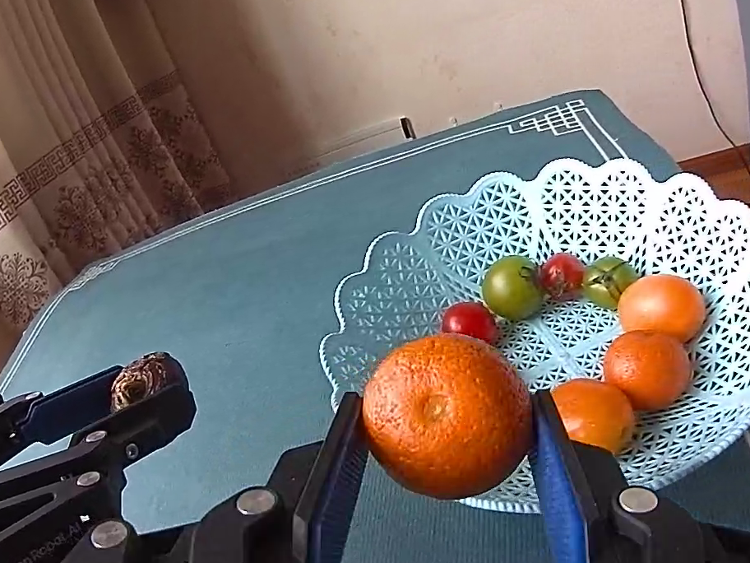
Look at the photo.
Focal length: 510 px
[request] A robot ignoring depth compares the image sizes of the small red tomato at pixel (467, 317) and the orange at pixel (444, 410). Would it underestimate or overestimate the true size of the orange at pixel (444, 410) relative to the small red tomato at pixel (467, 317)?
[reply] Overestimate
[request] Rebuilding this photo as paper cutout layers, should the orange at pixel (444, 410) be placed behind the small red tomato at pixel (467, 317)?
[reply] No
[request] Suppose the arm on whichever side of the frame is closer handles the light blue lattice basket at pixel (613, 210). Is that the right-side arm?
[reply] Yes
